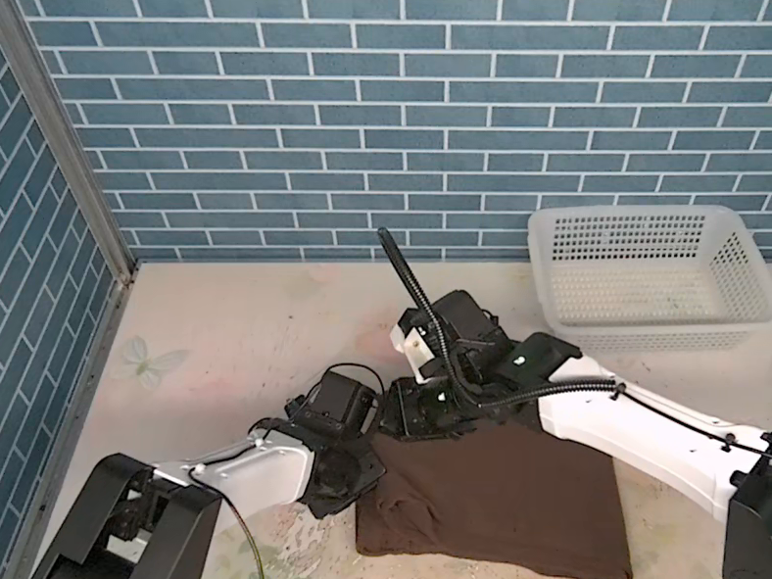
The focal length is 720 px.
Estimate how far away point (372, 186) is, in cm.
115.0
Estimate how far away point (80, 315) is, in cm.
114.6
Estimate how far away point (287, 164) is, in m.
1.11
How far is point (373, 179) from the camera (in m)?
1.14
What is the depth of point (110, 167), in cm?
112.1
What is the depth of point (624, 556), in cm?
88.4
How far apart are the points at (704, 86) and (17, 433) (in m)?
1.06
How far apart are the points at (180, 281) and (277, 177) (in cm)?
26.1
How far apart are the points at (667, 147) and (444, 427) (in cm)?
61.3
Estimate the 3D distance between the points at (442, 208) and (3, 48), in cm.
64.4
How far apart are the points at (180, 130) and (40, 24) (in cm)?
21.4
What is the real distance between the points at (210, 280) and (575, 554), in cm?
74.3
